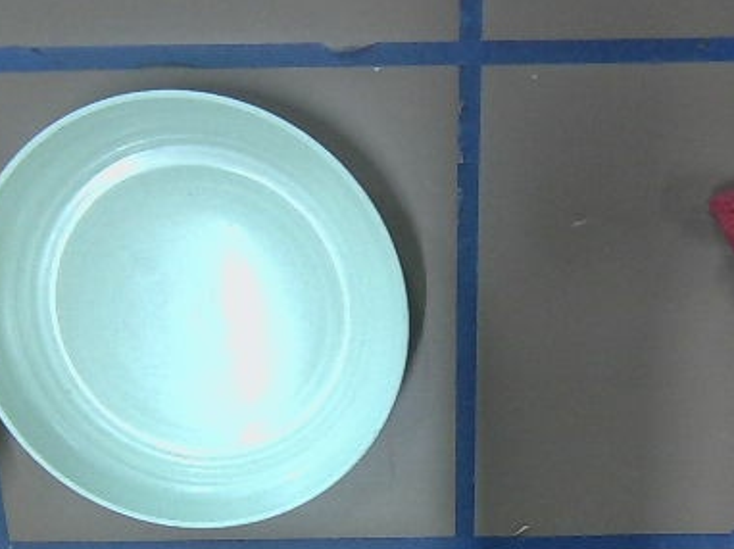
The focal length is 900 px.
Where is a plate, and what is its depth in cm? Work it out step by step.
Pixel: (187, 294)
Endpoints: (186, 93), (186, 525)
Size in the image = 525 - 93 = 432 px
True size: about 19.5 cm
Distance = focal length * true size / size in the image = 900 * 19.5 / 432 = 40.6 cm
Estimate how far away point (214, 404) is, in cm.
42.9
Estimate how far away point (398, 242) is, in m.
0.414
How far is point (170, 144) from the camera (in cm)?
38.7
